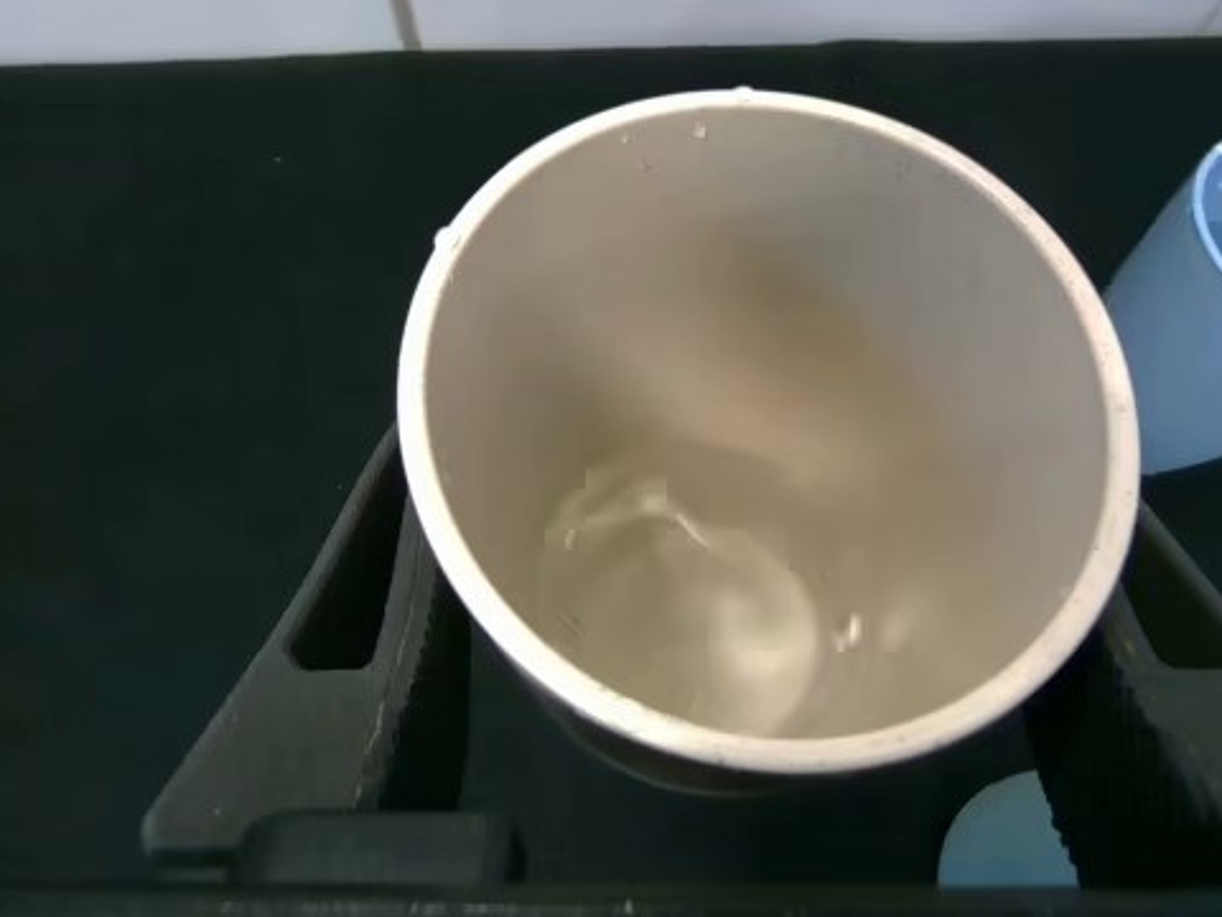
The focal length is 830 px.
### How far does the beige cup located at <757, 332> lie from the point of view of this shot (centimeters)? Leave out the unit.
12.5

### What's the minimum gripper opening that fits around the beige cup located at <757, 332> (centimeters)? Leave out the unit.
7.0

